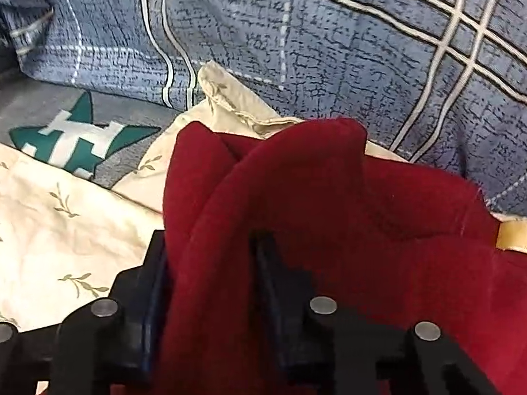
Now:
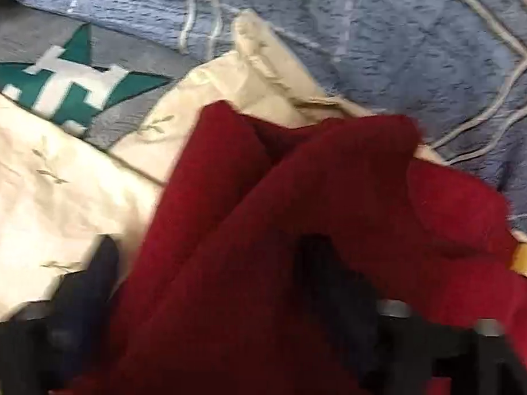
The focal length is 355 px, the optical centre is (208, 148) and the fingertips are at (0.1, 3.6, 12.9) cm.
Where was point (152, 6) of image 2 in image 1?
[138, 70]
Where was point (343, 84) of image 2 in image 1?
[297, 108]
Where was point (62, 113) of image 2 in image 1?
[72, 164]
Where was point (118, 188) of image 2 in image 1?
[120, 217]
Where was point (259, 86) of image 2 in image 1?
[230, 121]
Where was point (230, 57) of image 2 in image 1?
[205, 103]
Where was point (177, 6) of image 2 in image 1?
[158, 68]
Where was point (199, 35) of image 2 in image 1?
[178, 89]
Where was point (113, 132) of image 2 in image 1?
[115, 174]
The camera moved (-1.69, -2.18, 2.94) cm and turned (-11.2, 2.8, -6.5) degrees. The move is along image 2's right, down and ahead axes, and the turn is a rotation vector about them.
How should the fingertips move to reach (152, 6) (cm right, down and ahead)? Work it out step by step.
Same point in image 1: (138, 70)
Lens distortion: too large to triangulate
Depth by eye: about 17.2 cm
Right of the camera: about -2.9 cm
Down from the camera: about -7.4 cm
Offset = (right, down, depth) - fingertips = (-2.9, -7.4, 17.2) - (0.1, 3.6, 12.9) = (-3.0, -11.0, 4.3) cm
Is that point where the fingertips would close? no
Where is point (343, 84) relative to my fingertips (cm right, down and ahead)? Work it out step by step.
Same point in image 1: (297, 108)
Lens distortion: too large to triangulate
Depth by eye: about 13.7 cm
Right of the camera: about 5.6 cm
Down from the camera: about -2.6 cm
Offset = (right, down, depth) - fingertips = (5.6, -2.6, 13.7) - (0.1, 3.6, 12.9) = (5.5, -6.2, 0.8) cm
Is that point where the fingertips would close? no
